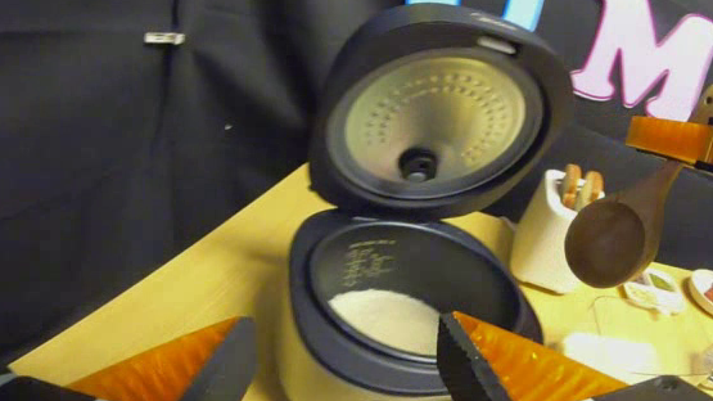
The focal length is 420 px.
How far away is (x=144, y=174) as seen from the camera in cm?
97.0

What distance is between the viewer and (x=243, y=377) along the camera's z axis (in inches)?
5.24

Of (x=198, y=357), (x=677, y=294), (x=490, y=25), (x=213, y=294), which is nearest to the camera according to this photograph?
(x=198, y=357)

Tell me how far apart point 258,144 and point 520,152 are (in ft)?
2.43

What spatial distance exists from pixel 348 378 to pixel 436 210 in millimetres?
246

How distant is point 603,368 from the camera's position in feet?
1.43

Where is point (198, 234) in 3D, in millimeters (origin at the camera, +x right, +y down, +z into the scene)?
(-439, 120, 1092)

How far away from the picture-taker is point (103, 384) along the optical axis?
3.55 inches

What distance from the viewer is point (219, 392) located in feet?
0.35

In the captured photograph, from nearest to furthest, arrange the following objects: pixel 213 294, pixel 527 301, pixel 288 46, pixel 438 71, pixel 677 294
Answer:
pixel 438 71, pixel 527 301, pixel 213 294, pixel 677 294, pixel 288 46

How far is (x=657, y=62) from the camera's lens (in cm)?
68.3

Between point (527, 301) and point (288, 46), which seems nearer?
point (527, 301)

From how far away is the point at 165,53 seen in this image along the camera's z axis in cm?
86.5

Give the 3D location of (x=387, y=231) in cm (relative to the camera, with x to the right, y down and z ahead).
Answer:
(3.4, 4.0, 45.2)

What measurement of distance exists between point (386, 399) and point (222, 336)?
0.19 meters

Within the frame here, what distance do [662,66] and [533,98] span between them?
2.196 feet

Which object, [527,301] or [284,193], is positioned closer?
[527,301]

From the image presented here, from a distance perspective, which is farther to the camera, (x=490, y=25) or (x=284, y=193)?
(x=284, y=193)

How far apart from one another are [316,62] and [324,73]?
35 millimetres

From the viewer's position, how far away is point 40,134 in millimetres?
613

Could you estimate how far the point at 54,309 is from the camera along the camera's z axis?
30.71 inches

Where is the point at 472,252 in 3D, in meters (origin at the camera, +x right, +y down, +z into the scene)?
(0.126, 0.068, 0.437)

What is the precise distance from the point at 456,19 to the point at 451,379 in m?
0.26
